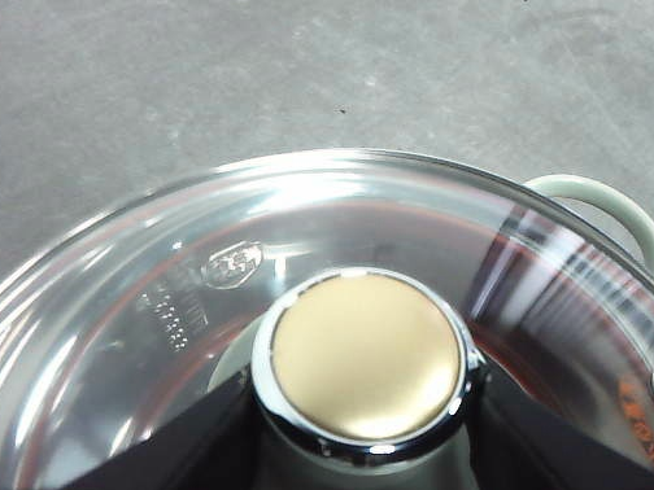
how far away is point (498, 167) from the camera in this shot
Use millimeters.
=> Relative to the camera, point (498, 167) sits at a depth of 426 mm.
How far is point (388, 75) from me, looking through this camera in millimeters?
=> Point (388, 75) has a depth from the camera of 482 mm.
I want to know how far point (11, 368) is from the camera. Use millimeters.
=> Point (11, 368) is at a depth of 186 mm.
So how far away from us is point (618, 446) in this picture in millimeters?
=> Seen from the camera, point (618, 446) lies at a depth of 172 mm.
Estimate how far from the lens point (343, 380) is. Use millimeters.
=> Along the camera's viewing axis, point (343, 380) is 109 mm out.
